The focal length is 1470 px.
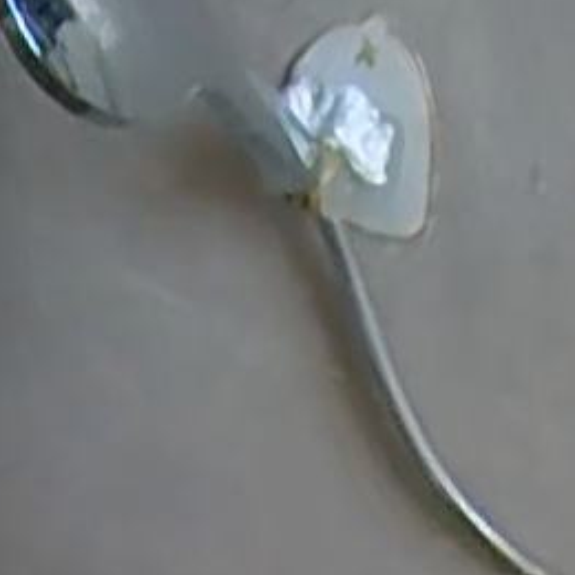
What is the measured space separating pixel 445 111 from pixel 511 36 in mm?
50

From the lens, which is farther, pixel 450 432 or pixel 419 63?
pixel 450 432

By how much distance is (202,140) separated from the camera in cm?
78.3

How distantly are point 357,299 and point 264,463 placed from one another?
0.533 feet

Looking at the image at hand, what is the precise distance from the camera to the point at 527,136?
712mm

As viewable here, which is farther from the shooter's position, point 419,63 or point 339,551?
point 339,551

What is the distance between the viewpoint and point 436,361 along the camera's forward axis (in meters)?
0.785

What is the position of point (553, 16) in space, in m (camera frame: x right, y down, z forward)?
(0.121, -0.124, 0.681)

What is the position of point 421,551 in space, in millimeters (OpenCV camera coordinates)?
(75, 150, 848)

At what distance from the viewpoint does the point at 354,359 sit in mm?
804

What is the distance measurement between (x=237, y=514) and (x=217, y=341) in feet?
0.410

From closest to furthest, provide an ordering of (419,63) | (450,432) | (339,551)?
(419,63), (450,432), (339,551)

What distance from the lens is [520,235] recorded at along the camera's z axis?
29.14 inches

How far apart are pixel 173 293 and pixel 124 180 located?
78 millimetres

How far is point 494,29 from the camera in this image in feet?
2.282

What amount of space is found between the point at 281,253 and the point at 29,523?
0.340 meters

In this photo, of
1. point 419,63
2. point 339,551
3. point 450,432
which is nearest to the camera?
point 419,63

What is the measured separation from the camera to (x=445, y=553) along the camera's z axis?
2.755 feet

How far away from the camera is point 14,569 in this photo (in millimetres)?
1028

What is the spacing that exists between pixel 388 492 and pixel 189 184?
20.8 cm

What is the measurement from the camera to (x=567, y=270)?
2.416ft

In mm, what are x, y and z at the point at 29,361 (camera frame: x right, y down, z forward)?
(-171, 49, 970)
